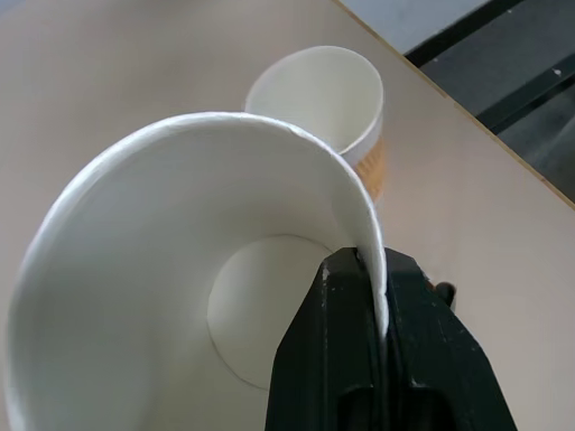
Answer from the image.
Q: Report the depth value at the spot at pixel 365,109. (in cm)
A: The depth is 22 centimetres.
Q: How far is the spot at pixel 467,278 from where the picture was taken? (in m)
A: 0.25 metres or so.
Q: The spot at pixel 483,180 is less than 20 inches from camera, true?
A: yes
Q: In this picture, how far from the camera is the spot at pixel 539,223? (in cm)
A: The camera is 25 centimetres from the spot at pixel 539,223.
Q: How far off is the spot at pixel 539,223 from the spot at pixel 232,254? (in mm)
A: It's about 194 millimetres.
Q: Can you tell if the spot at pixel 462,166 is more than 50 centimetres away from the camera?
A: no
